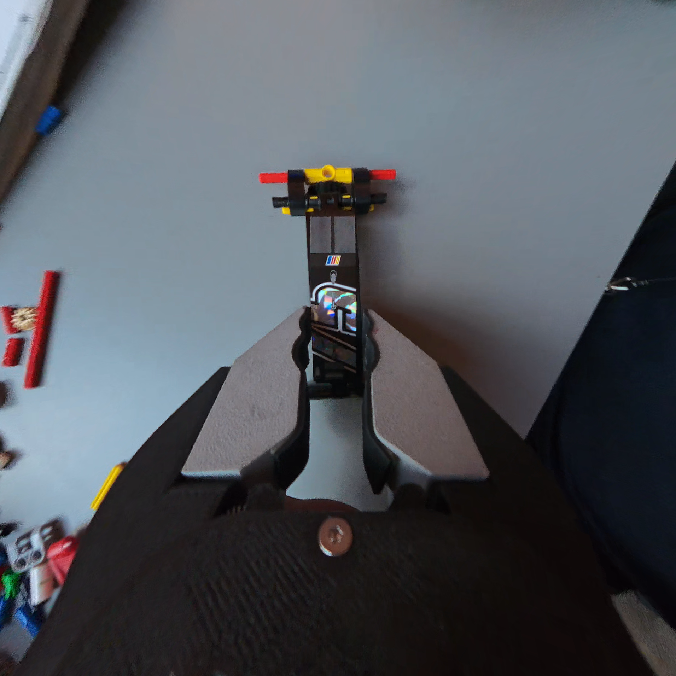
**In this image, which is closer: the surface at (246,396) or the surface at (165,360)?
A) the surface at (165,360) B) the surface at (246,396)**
B

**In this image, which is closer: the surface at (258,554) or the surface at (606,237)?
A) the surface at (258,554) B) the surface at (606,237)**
A

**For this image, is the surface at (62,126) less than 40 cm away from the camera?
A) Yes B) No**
A

